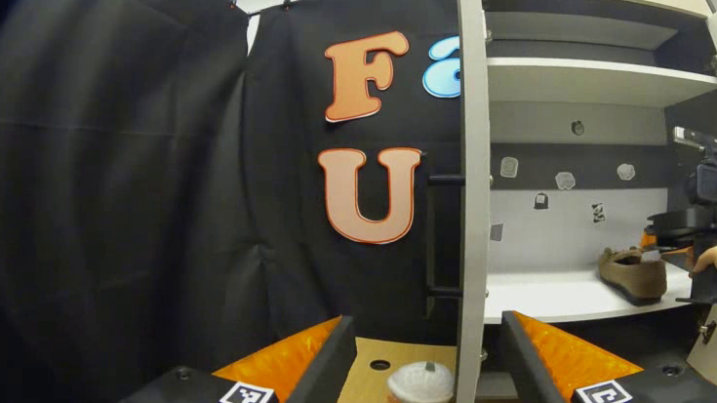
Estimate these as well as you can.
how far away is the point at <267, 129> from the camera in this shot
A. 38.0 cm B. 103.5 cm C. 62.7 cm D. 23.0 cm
B
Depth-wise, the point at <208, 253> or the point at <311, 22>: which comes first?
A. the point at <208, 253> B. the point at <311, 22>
A
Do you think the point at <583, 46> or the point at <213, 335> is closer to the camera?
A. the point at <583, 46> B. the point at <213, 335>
A
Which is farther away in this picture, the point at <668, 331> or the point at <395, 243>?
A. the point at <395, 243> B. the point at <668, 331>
A
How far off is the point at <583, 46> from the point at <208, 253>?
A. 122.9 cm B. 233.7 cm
A
